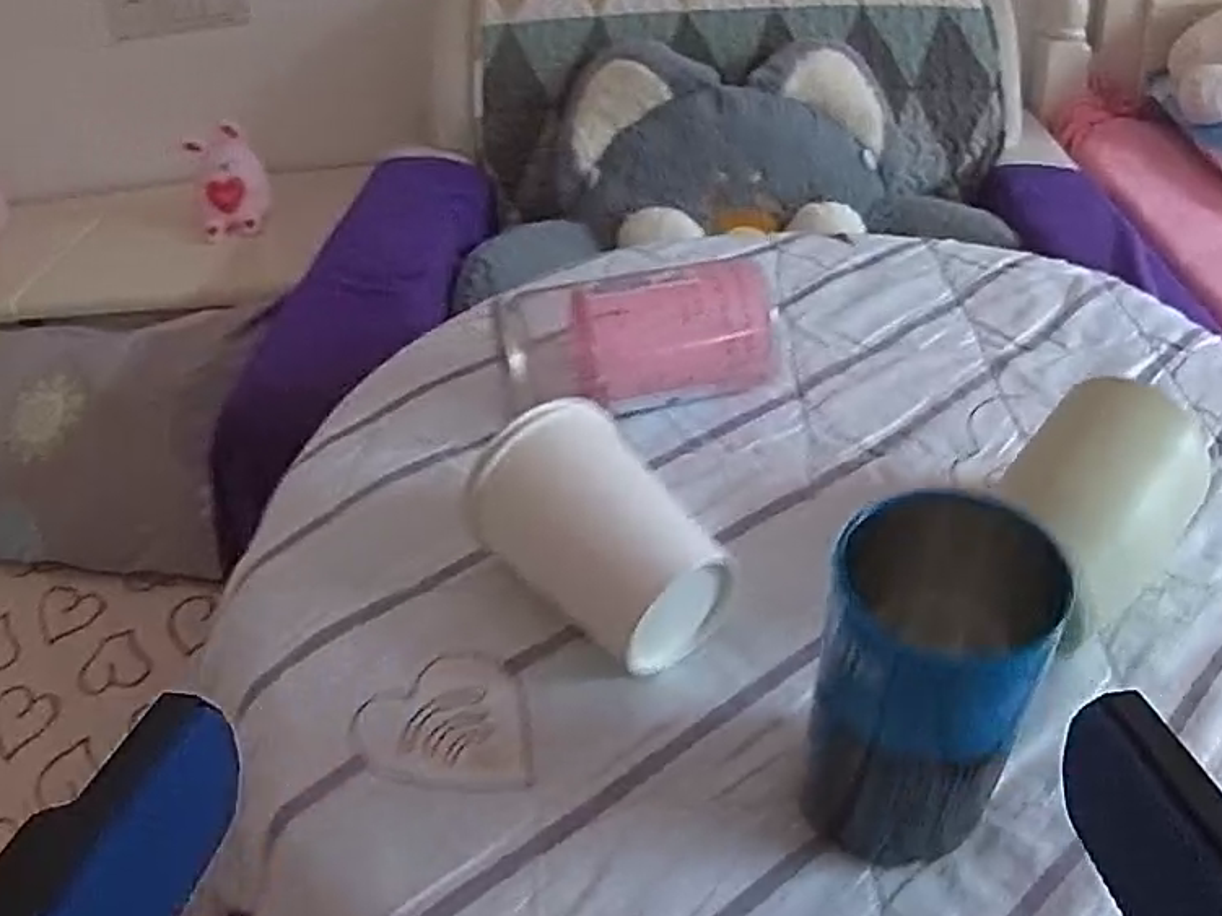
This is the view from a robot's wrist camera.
- Which fits the blank to make this true, closer to or farther from: 'the white cup near x=594, y=536 is ___ the camera than the grey plush'?
- closer to
- A robot must reject the incorrect claim about distance to the camera. Which does it reject: the blue metal cup near x=931, y=679 is nearer or the grey plush is nearer?
- the grey plush is nearer
- Which should a helper touch first if told to work through the objects from left to right in this photo, the blue metal cup near x=931, y=679 or the white cup near x=594, y=536?
- the white cup
- Applying a synthetic depth-of-field filter focused right near the lens, which would lose less detail, the pale green cup near x=1110, y=487 or the blue metal cup near x=931, y=679?
- the blue metal cup
- If a divider were set up midway between the blue metal cup near x=931, y=679 and the white cup near x=594, y=536, which compartment would the white cup near x=594, y=536 end up in, from the camera's view: right or left?
- left
- Which sits closer to the frame's right border: the grey plush or the pale green cup near x=1110, y=487?
- the pale green cup
